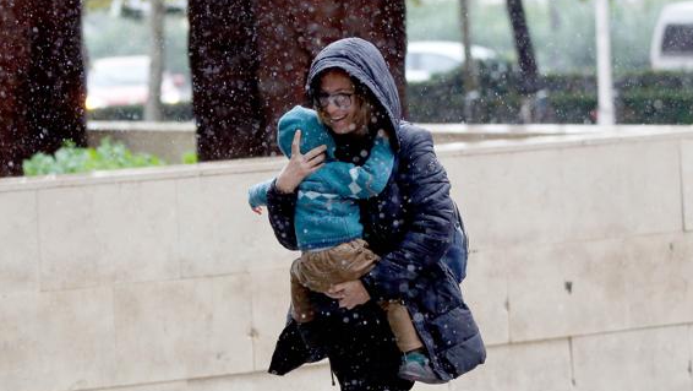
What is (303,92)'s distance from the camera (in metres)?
9.30

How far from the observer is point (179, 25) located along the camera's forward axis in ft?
180

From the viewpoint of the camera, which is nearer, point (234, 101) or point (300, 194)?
point (300, 194)

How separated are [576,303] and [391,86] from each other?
3.21 m

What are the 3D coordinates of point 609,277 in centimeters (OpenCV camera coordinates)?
(133, 42, 815)

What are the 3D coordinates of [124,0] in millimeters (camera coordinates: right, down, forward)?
(-4205, -3684, 30480)

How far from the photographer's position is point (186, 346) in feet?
25.9

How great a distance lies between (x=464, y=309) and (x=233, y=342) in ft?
9.06

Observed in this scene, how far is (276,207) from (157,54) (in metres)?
20.8

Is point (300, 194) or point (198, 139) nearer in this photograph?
point (300, 194)

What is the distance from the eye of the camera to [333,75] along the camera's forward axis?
202 inches

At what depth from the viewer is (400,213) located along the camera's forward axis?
523 centimetres

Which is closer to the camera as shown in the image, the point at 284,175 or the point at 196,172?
the point at 284,175

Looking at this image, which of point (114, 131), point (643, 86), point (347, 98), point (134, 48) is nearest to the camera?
point (347, 98)

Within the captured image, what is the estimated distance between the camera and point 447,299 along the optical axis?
530 centimetres

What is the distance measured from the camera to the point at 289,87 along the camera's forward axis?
30.5 ft

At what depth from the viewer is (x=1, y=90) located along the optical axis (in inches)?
402

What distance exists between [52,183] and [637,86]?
21134mm

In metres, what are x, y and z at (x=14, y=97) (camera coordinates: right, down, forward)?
(-2.13, -0.63, 10.33)

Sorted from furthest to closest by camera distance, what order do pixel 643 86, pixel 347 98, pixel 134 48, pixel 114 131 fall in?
pixel 134 48 > pixel 643 86 > pixel 114 131 > pixel 347 98

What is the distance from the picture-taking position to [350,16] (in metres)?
9.20

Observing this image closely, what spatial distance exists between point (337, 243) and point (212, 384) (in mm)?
2963

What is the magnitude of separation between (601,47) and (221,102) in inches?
721
